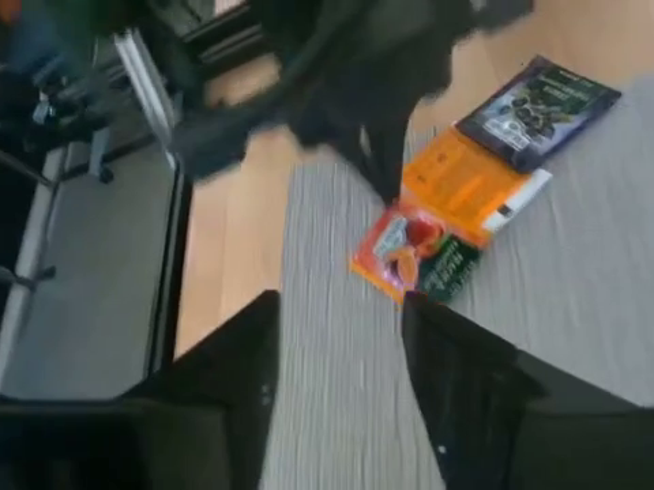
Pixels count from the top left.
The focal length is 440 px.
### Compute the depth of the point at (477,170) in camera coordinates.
Approximately 29.3 cm.

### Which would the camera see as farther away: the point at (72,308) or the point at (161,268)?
That would be the point at (72,308).

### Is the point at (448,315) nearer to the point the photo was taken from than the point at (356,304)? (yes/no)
Yes

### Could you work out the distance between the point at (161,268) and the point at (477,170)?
Somewhere around 27.7 cm.

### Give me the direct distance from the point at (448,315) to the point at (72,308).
About 199.1 cm, straight-line.

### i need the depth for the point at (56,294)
The point at (56,294) sits about 183.6 cm away.

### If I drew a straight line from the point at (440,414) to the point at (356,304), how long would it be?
Close to 21.1 cm.

